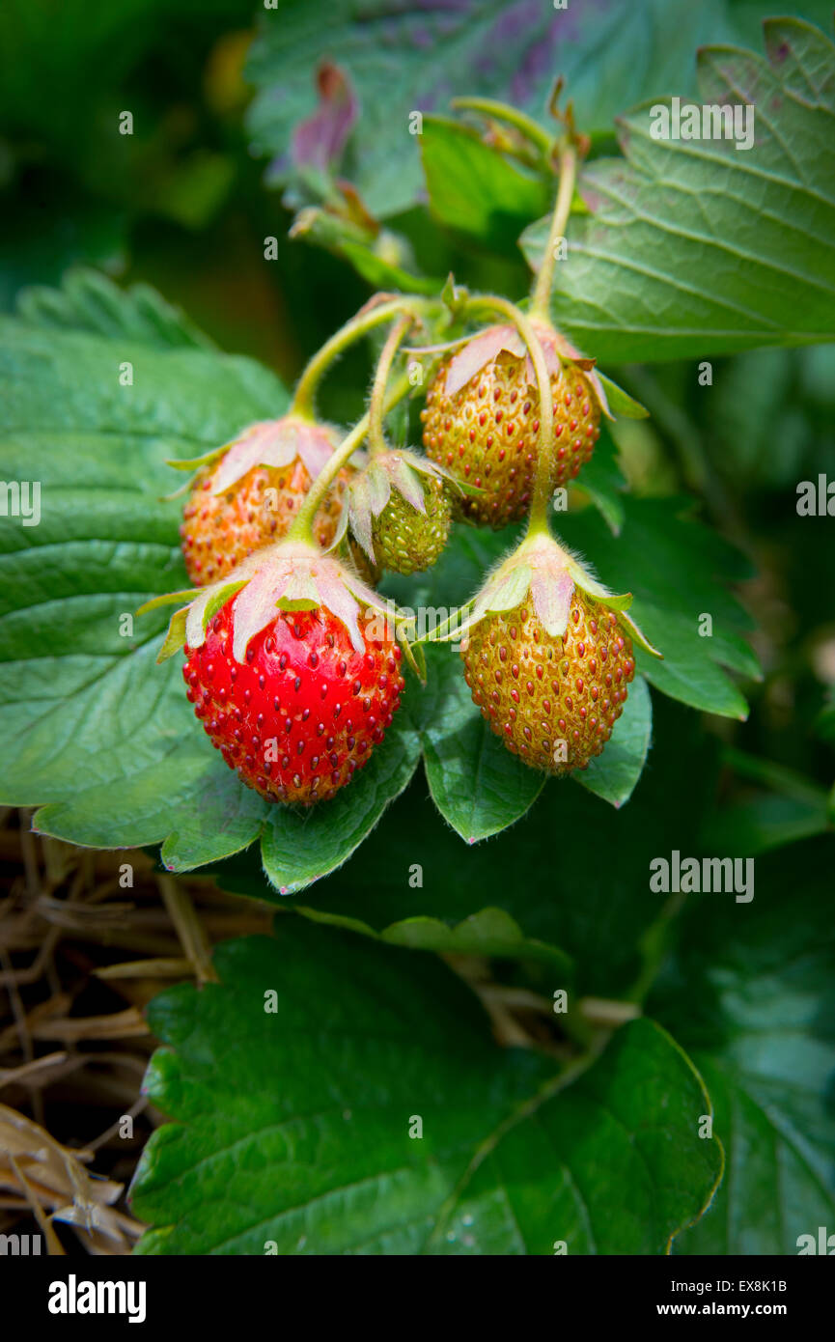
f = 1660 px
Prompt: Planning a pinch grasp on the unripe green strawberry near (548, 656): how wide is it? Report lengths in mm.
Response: 22 millimeters.

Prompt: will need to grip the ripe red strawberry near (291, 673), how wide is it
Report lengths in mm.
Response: 26 millimeters.

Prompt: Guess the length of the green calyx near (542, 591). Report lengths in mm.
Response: 25 millimeters.

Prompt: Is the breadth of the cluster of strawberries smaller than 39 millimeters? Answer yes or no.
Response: No.

